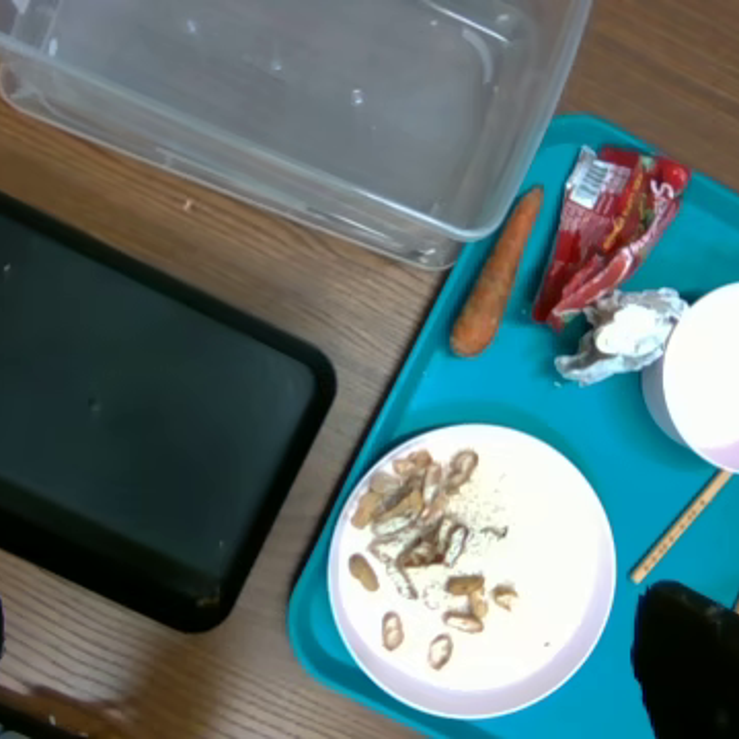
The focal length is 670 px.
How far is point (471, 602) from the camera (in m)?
0.431
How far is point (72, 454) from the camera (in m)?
0.422
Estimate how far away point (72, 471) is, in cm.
42.1
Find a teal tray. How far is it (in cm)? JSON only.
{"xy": [725, 245], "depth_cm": 46.1}
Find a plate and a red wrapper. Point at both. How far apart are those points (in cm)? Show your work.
Plate: pixel (516, 659), depth ~ 43.6 cm
Red wrapper: pixel (627, 185), depth ~ 43.7 cm
Gap in the image plane ~ 32.0 cm
Depth gap = 43.7 - 43.6 = 0.1 cm
Straight-line distance = sqrt(gap in the image plane**2 + depth gap**2) = sqrt(32.0**2 + 0.1**2) = 32.0 cm
